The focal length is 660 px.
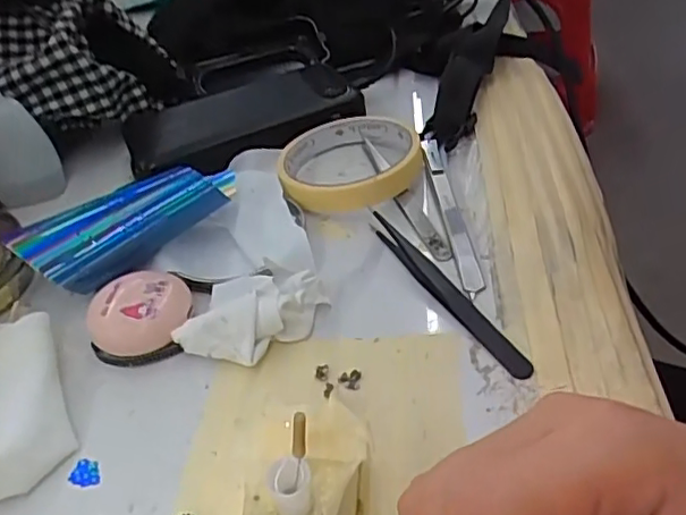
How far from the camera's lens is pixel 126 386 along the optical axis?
1.012 ft

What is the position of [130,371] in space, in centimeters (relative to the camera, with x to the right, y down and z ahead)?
(-9.9, 5.3, 31.5)

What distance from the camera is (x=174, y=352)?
31.6cm

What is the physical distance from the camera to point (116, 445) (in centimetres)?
28.4

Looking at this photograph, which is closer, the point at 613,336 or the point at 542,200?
the point at 613,336

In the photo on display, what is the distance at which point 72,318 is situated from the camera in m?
0.345

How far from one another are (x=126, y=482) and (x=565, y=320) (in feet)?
0.659

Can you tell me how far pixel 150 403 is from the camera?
299mm

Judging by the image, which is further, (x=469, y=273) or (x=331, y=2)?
(x=331, y=2)

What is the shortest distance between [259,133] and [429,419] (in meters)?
0.232

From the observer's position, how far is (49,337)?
12.58 inches

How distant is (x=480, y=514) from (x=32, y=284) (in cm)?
29.8

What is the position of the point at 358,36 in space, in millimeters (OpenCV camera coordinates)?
(13, -178, 533)

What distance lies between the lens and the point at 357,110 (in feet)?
1.466

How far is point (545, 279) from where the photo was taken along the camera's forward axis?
31.9 cm

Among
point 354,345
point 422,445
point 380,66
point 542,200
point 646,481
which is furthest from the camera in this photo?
point 380,66

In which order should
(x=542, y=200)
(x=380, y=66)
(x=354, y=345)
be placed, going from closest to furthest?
1. (x=354, y=345)
2. (x=542, y=200)
3. (x=380, y=66)

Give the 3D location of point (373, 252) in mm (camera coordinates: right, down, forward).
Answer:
(17, -3, 360)

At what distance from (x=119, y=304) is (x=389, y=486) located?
0.152 m

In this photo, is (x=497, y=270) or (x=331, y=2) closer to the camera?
(x=497, y=270)

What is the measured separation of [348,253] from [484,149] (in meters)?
0.116

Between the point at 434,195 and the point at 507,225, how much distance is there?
4.8 cm

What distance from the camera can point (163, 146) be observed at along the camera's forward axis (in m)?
0.424
